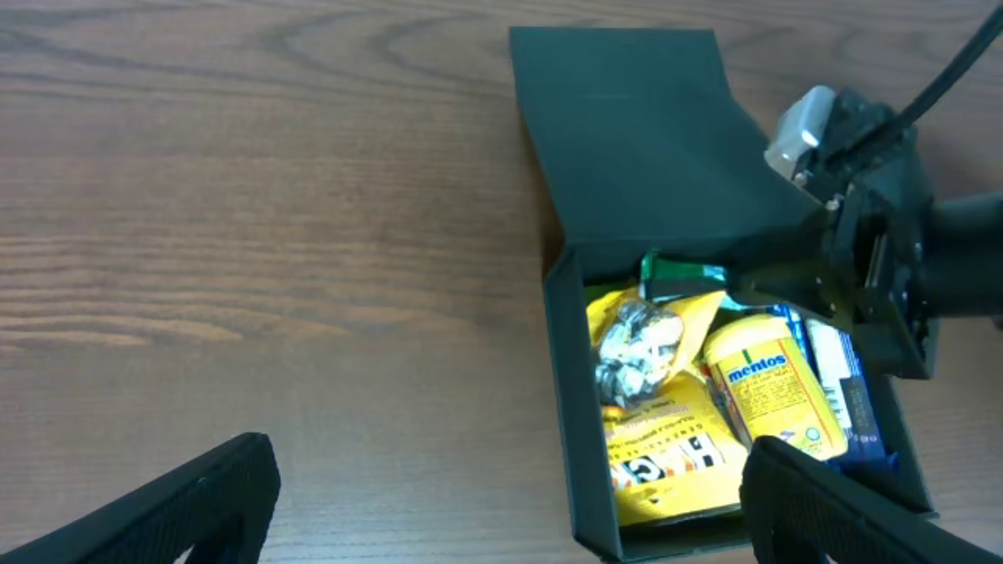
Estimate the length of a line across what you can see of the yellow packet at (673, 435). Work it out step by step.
Physical size ≈ 8.0 cm
Edges: (664, 385), (688, 517)
Apparent size = √((688 − 664)² + (517 − 385)²) = 134 px
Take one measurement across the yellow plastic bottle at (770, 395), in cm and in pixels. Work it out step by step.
Physical size ≈ 5.6 cm
Edges: (731, 415), (814, 374)
Apparent size = √((814 − 731)² + (415 − 374)²) = 93 px
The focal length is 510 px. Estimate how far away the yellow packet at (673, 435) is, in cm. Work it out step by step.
Depth = focal length × physical size / apparent size = 510 × 8.0 / 134 = 30.4 cm
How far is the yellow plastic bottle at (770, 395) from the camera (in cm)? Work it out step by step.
Depth = focal length × physical size / apparent size = 510 × 5.6 / 93 = 30.7 cm
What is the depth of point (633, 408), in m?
0.32
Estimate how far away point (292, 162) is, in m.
0.39
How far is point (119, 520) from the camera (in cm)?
6.1
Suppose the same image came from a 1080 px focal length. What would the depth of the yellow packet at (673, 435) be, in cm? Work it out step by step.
Depth = focal length × physical size / apparent size = 1080 × 8.0 / 134 = 64.5 cm
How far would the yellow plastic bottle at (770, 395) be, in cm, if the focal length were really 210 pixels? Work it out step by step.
Depth = focal length × physical size / apparent size = 210 × 5.6 / 93 = 12.6 cm
